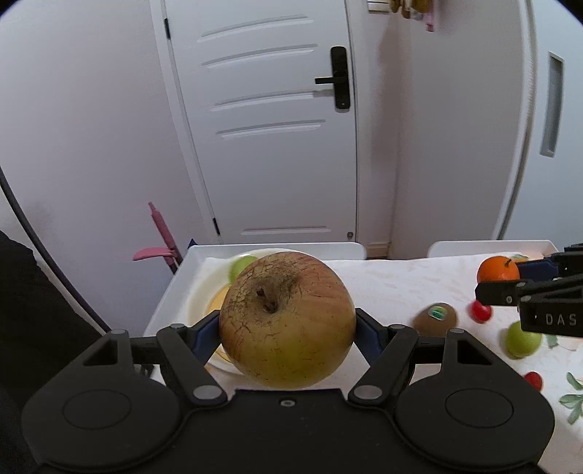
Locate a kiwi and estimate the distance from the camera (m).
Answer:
(435, 319), 0.266 m

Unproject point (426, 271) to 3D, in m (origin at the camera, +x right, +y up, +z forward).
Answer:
(0.206, -0.028, 0.370)

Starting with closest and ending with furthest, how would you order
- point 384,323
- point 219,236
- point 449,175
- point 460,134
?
point 384,323 < point 460,134 < point 449,175 < point 219,236

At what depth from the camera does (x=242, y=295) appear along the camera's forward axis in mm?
127

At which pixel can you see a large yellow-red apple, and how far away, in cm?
[287,319], 11.0 cm

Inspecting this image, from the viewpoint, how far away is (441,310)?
0.273 m

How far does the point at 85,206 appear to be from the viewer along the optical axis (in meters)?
0.633

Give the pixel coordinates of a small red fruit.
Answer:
(480, 311)

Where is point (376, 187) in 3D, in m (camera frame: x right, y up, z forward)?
(0.418, 0.306, 1.230)

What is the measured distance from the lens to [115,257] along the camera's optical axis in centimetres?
77.6

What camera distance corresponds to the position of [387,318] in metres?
0.318

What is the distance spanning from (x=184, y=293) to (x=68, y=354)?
0.338 metres

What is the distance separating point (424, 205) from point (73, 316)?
42.03 inches

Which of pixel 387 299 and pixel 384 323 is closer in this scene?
pixel 384 323

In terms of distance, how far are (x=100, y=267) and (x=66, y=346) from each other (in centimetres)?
36.1

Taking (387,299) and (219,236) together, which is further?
(219,236)

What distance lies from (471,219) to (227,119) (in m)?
1.029

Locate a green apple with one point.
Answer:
(522, 342)

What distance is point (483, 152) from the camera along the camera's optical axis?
0.419 meters

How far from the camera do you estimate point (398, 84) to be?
90.2 cm

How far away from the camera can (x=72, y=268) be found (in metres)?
0.581

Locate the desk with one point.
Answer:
[394,287]
